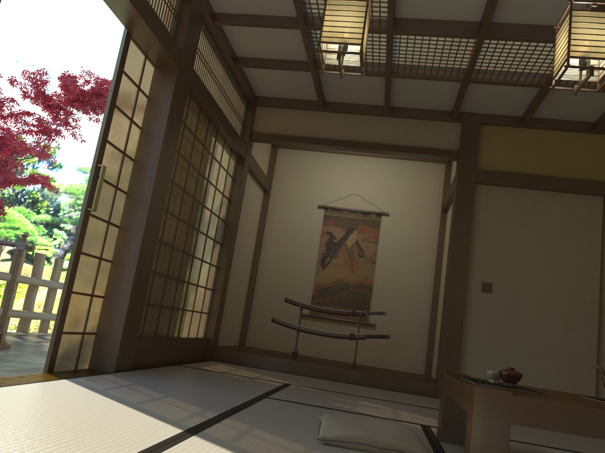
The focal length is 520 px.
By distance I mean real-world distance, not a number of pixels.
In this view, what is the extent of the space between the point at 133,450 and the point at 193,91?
3.21 meters

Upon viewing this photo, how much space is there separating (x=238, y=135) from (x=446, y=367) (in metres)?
3.17

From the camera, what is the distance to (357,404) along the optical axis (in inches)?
146

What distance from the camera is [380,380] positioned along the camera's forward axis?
17.1 ft

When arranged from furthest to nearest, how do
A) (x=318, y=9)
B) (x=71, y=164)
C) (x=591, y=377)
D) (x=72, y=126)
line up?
1. (x=71, y=164)
2. (x=72, y=126)
3. (x=591, y=377)
4. (x=318, y=9)

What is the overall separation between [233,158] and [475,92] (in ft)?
8.56

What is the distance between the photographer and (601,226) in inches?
208

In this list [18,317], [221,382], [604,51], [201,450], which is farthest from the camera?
[18,317]

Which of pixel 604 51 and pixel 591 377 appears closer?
pixel 604 51

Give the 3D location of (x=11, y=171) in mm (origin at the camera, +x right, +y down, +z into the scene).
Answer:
(-3637, -683, 6550)

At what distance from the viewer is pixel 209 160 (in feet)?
16.5

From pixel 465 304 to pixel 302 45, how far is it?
9.84ft

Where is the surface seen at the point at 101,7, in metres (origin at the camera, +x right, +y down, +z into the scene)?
(-4.12, -4.49, 10.74)

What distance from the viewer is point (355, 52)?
2.56 metres

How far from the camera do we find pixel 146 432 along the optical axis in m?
1.96

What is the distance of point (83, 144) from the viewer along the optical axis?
10394mm

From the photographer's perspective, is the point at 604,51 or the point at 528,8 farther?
the point at 528,8

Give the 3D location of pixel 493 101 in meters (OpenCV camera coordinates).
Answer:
(1.94, -1.27, 5.32)

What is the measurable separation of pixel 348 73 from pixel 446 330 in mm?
3268

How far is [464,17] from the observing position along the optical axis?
162 inches

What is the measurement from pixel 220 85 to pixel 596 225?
4.01m

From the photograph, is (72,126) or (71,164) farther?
(71,164)

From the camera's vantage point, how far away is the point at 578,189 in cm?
531
